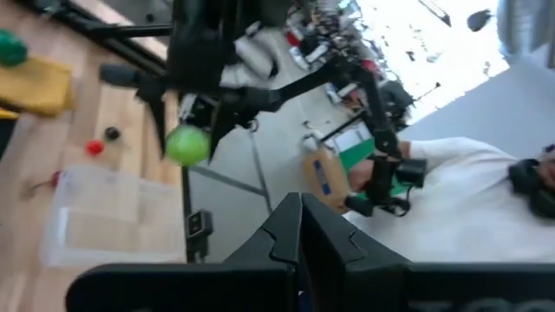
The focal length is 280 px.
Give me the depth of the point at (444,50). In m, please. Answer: About 3.648 metres.
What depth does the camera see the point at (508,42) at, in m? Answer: 3.026 metres from the camera.
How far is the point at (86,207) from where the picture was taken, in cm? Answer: It's roughly 42.7 centimetres from the lens.
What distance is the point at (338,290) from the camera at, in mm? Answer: That's 62 millimetres.
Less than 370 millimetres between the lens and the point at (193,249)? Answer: No
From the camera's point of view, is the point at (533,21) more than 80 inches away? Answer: Yes
